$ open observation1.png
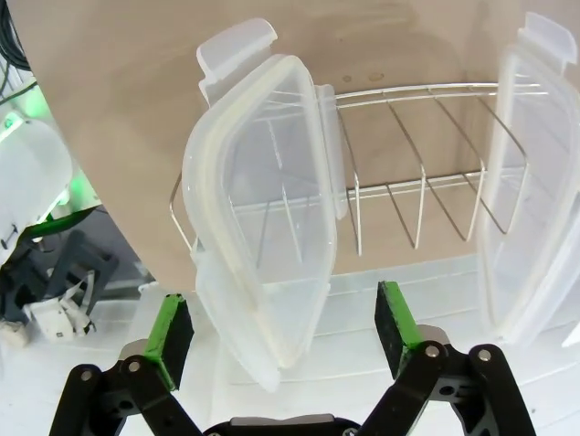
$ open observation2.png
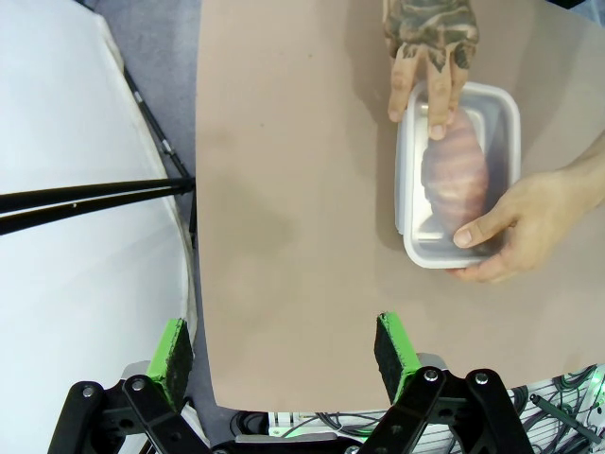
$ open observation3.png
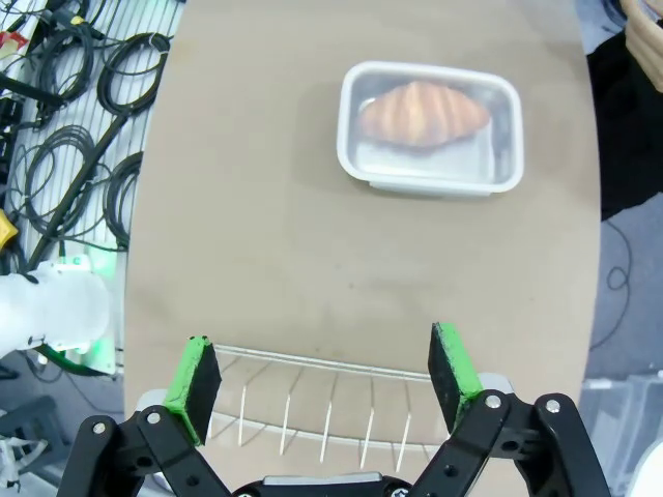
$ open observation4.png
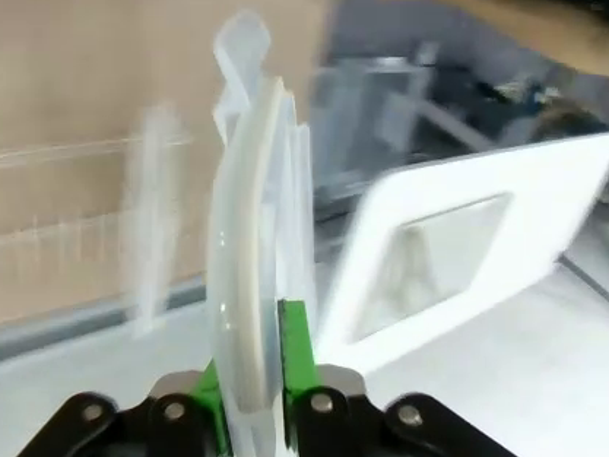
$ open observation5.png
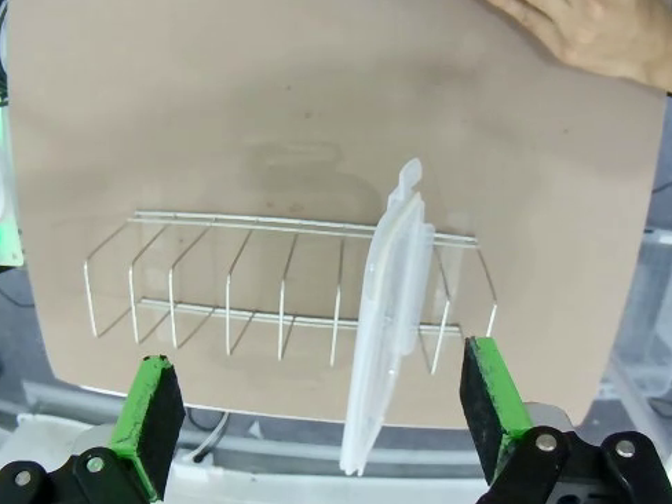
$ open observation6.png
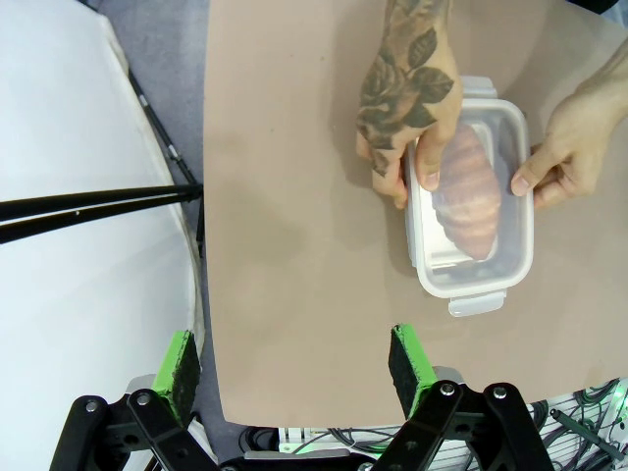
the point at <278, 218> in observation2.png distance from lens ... 0.38 meters
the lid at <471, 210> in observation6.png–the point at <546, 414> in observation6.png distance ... 0.59 meters
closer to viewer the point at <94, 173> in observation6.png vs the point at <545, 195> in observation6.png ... The point at <545, 195> in observation6.png
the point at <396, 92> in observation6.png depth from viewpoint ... 0.25 meters
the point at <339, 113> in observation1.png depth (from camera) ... 0.25 meters
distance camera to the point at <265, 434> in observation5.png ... 1.62 meters
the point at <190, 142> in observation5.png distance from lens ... 0.41 meters
